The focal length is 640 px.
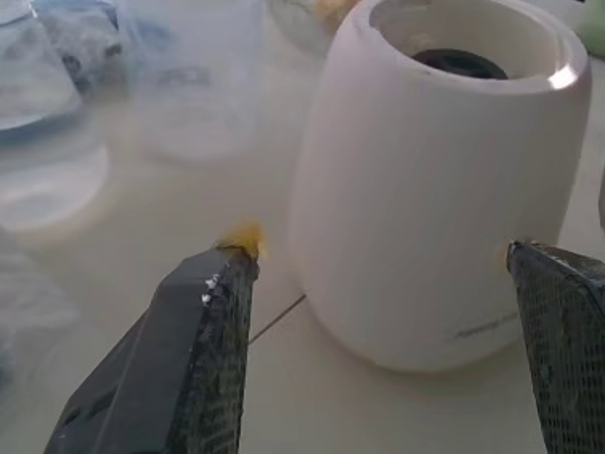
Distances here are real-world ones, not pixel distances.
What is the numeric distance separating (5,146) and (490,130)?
26.9 cm

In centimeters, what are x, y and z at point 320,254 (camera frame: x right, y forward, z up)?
(0.8, 30.1, -1.3)

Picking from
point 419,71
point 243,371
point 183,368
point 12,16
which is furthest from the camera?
point 12,16

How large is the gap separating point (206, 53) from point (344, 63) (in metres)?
0.161

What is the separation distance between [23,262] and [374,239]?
206mm

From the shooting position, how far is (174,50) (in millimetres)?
389

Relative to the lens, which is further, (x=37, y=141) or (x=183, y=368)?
(x=37, y=141)

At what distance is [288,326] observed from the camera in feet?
1.102

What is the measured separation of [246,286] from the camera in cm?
9.3

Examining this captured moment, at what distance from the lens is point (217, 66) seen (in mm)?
408

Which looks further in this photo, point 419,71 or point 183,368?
point 419,71

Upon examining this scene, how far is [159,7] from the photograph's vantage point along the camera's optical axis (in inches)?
14.61

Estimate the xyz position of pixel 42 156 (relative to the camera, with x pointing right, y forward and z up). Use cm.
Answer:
(-15.4, 37.5, 4.2)

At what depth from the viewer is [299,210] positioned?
0.312m

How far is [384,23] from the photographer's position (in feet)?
0.977

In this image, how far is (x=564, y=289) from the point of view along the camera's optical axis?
0.264 ft

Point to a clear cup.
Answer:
(188, 36)

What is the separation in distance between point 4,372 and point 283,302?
142 millimetres
